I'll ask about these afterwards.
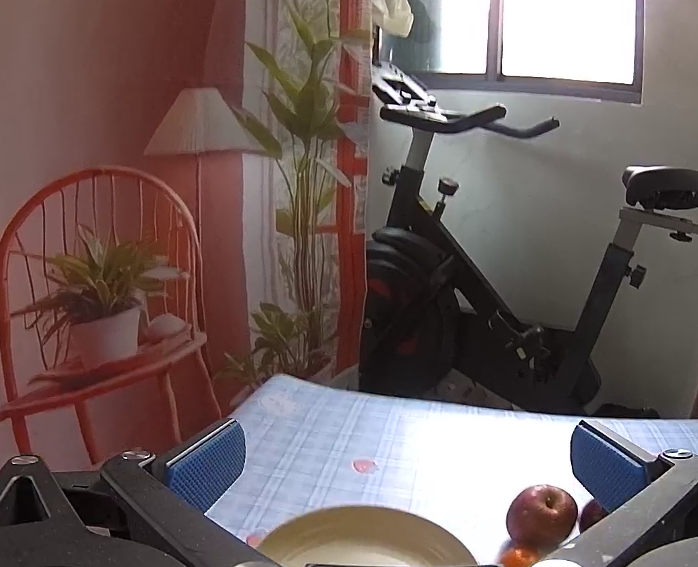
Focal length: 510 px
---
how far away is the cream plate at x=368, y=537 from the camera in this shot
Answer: About 42.2 cm.
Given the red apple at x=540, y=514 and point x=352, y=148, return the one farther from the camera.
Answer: Point x=352, y=148.
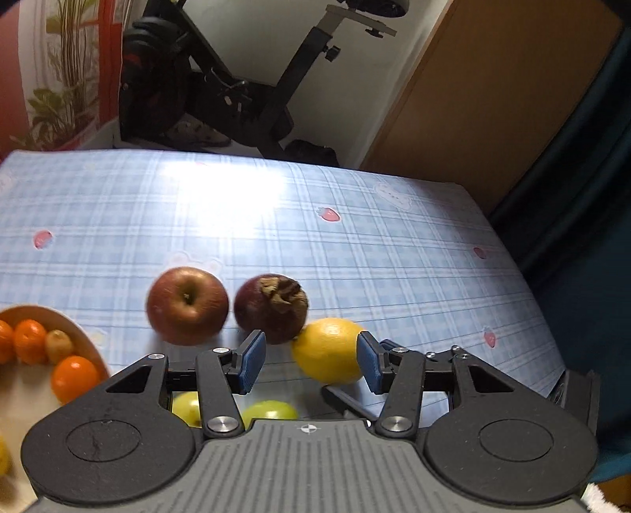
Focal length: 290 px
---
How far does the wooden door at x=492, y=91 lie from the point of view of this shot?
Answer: About 41.0 cm.
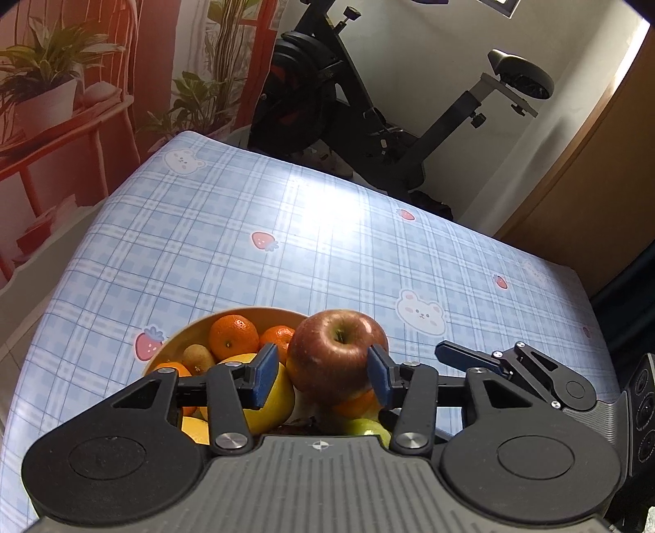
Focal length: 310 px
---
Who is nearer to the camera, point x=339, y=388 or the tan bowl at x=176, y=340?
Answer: Point x=339, y=388.
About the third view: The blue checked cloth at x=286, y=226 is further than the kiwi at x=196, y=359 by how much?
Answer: About 14.5 cm.
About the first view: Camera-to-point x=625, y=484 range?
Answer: About 9.6 cm.
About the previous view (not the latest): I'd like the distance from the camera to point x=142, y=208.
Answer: About 28.9 cm.
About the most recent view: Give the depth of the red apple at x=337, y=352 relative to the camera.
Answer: About 15.4 cm.
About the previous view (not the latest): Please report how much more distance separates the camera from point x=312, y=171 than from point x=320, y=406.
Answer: About 19.2 cm.
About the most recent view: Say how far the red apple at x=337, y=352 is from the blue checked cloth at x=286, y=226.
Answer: About 21.6 cm.
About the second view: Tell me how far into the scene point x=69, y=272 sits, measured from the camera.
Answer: About 21.8 cm.
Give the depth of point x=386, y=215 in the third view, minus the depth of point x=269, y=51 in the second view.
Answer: -52.3 cm.
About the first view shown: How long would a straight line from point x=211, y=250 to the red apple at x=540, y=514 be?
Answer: About 79.1 cm.
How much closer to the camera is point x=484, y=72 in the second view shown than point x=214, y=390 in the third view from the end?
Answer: 66.5 cm.
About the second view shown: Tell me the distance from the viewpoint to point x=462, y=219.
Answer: About 48.3 cm.
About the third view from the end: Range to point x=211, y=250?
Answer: About 98.8 cm.
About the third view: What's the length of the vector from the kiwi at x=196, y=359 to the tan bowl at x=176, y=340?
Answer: About 2.1 cm.
